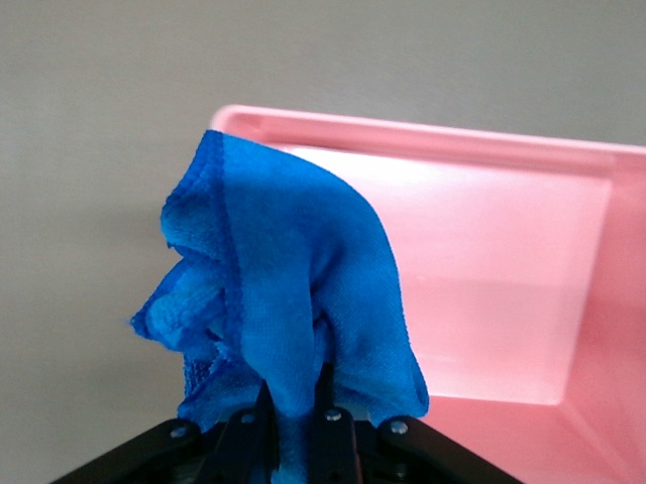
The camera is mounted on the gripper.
Quick one: depth of point (541, 443) in cm? Number only.
32.5
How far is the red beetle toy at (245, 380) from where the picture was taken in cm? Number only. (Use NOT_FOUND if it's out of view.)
NOT_FOUND
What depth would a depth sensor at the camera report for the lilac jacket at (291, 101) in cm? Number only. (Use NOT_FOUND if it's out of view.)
NOT_FOUND
Where in the image can you see the cloth? (Use NOT_FOUND if it's out of view.)
(287, 292)
